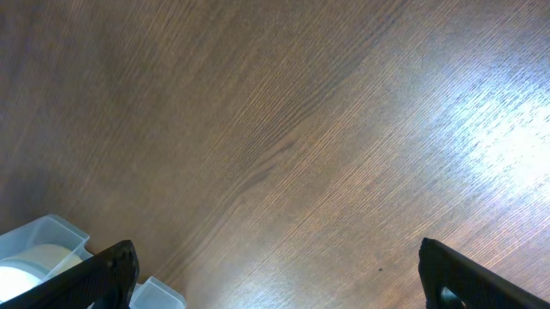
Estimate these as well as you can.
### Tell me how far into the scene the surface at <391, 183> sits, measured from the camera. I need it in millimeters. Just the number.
321

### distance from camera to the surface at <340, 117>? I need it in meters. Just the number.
0.305

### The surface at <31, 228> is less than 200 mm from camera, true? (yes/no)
no

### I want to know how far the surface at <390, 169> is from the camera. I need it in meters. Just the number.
0.316

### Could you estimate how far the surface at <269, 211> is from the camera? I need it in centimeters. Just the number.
35.0

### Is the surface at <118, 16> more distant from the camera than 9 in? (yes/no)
yes

